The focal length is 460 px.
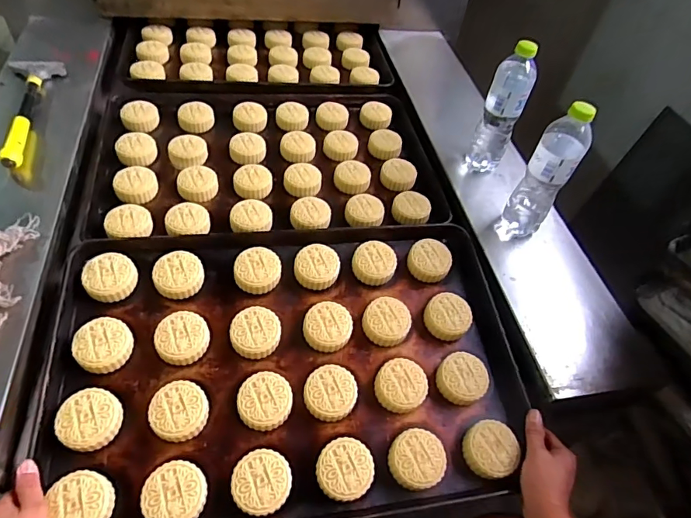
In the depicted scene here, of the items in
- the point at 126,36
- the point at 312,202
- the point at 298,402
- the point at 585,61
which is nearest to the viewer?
the point at 298,402

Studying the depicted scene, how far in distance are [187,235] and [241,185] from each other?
6.09 inches

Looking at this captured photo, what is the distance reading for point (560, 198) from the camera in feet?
5.04

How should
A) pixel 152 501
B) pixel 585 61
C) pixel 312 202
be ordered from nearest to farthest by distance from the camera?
pixel 152 501
pixel 312 202
pixel 585 61

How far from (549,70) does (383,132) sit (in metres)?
0.92

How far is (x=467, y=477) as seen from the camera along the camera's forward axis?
22.32 inches

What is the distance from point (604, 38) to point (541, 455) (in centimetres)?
127.5

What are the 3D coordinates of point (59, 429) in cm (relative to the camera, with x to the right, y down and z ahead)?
(-32.1, 19.2, 51.7)

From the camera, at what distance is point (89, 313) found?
0.61 m

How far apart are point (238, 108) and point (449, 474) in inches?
29.44

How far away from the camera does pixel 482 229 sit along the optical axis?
78.1 cm

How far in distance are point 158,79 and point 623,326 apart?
97.8cm

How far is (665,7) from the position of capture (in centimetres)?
113.6

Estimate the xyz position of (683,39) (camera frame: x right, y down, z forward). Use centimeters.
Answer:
(81.2, -52.9, 110.5)

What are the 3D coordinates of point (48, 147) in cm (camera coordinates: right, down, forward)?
(-50.4, -18.9, 78.1)

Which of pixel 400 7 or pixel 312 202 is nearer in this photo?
pixel 312 202

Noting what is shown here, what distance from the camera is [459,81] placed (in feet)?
3.77

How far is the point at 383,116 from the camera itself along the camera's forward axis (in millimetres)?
951

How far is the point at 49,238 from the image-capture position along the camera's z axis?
2.186 ft

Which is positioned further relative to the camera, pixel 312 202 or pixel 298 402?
pixel 312 202

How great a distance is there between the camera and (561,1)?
4.581ft

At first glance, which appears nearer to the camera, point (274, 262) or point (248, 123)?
point (274, 262)

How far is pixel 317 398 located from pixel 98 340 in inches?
11.09
